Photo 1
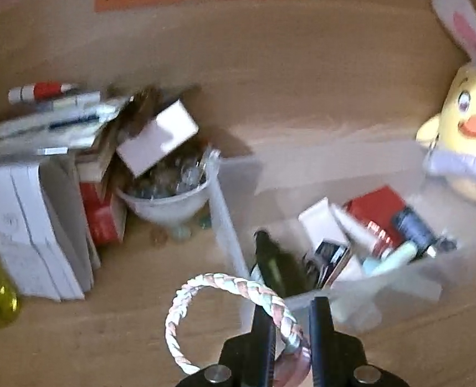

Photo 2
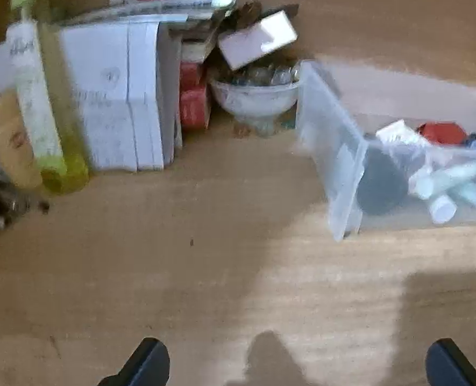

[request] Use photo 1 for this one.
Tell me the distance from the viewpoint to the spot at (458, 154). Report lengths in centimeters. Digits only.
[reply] 31.2
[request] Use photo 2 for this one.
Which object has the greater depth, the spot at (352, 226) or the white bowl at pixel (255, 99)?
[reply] white bowl at pixel (255, 99)
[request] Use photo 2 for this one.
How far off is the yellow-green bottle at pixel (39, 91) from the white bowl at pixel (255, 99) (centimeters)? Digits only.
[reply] 19.6
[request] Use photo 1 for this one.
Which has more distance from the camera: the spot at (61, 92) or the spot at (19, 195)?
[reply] spot at (61, 92)
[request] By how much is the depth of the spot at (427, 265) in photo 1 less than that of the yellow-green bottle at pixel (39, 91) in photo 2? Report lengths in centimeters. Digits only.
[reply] 3.2
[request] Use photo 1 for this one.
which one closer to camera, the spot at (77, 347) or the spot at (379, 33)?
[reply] spot at (77, 347)
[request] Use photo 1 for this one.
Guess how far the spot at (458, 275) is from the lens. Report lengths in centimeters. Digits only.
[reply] 21.6
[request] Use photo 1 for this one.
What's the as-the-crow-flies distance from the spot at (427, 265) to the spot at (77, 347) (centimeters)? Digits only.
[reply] 26.6
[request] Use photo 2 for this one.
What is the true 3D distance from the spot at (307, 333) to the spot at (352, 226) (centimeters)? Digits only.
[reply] 8.6
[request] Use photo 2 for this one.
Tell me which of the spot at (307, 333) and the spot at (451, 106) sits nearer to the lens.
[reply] spot at (307, 333)
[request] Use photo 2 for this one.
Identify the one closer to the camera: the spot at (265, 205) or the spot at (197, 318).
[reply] spot at (197, 318)
